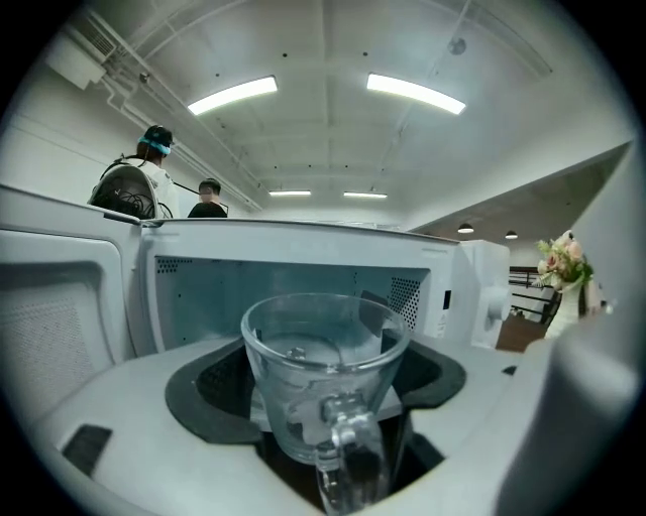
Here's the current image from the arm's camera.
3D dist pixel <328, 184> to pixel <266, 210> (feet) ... 7.9
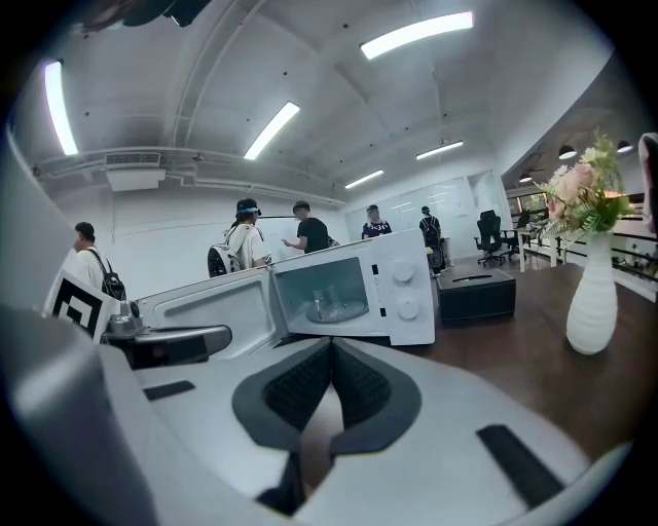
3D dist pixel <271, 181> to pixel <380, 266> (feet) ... 13.6
